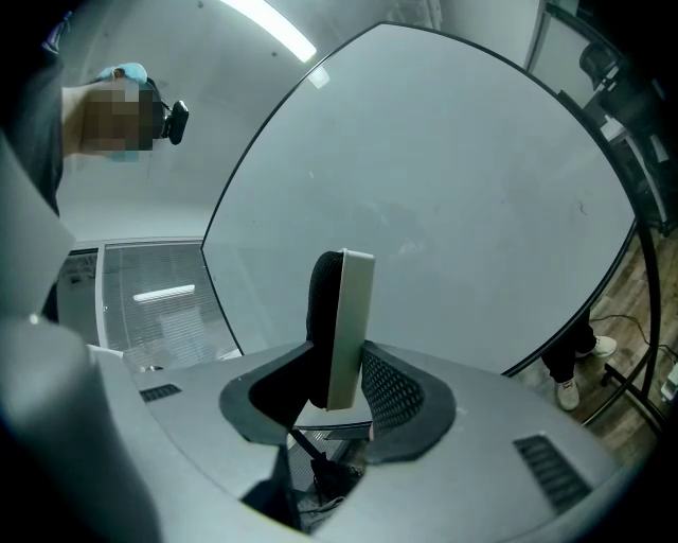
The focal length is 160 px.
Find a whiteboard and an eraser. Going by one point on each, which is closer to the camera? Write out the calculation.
Whiteboard: pixel (456, 192), depth ≈ 19.1 cm
Eraser: pixel (341, 319), depth ≈ 9.1 cm
Compare the depths: 9.1 < 19.1
Answer: eraser
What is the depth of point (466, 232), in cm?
19.0
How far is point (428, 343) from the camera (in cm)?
22.4
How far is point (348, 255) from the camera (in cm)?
9.1
